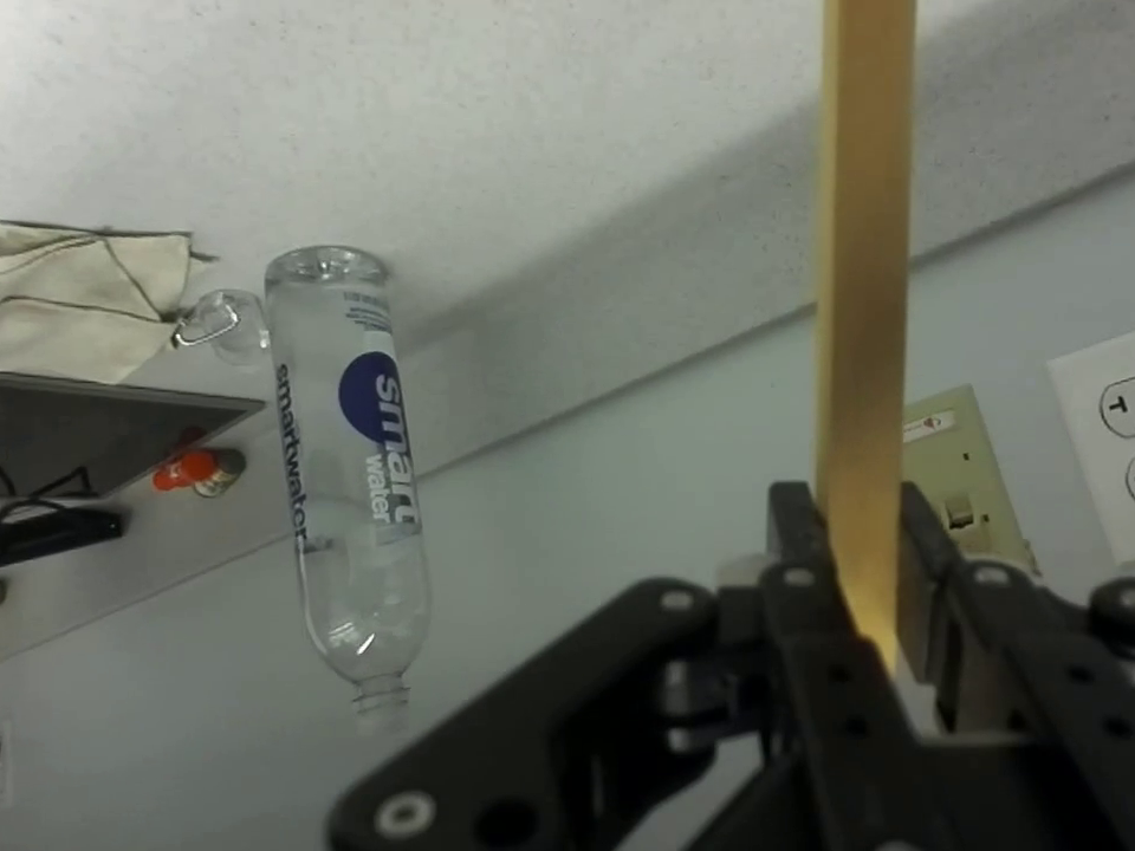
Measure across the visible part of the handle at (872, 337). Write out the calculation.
True size ≈ 1.5 cm
Endpoints: (814, 336), (905, 338)
Size in the image = √((905 − 814)² + (338 − 336)²) = 91 px
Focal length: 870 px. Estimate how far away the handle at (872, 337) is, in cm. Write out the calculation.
Distance = focal length × true size ÷ size in the image = 870 × 1.5 ÷ 91 = 14.3 cm
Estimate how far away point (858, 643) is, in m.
0.104
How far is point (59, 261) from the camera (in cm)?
49.0
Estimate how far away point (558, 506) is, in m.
0.658
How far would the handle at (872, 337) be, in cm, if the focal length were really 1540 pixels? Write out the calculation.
Distance = focal length × true size ÷ size in the image = 1540 × 1.5 ÷ 91 = 25.4 cm
